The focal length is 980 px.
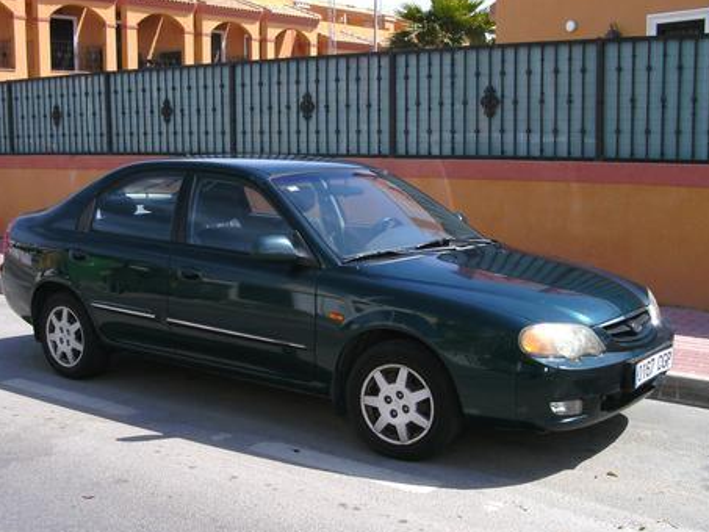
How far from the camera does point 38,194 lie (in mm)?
15599

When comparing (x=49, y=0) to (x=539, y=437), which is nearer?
(x=539, y=437)

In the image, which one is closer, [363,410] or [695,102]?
[363,410]

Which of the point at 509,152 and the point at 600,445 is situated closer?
the point at 600,445

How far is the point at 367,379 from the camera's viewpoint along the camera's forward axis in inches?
208

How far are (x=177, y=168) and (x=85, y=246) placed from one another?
91cm

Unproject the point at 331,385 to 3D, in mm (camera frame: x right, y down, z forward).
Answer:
(-131, 667, 5465)

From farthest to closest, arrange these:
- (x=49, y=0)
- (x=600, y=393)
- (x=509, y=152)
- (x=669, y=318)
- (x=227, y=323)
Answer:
(x=49, y=0)
(x=509, y=152)
(x=669, y=318)
(x=227, y=323)
(x=600, y=393)

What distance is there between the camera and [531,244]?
1013cm

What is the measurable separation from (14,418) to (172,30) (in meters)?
34.4

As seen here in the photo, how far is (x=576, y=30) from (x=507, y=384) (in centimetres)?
1160

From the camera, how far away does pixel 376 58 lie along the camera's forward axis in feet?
37.2

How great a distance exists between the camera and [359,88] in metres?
11.6

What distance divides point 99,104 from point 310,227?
1001 cm

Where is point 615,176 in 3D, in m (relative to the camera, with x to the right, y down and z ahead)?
(2.51, -0.87, 9.48)

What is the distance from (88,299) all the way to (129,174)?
897 mm

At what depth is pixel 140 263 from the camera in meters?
6.36

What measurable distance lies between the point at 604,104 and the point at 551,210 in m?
1.16

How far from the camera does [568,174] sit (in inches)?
385

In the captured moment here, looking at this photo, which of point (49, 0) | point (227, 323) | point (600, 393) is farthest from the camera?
point (49, 0)

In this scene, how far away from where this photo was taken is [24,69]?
111 feet

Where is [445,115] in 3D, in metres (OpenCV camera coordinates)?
(1.00, -1.65, 10.83)

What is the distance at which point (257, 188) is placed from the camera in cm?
597
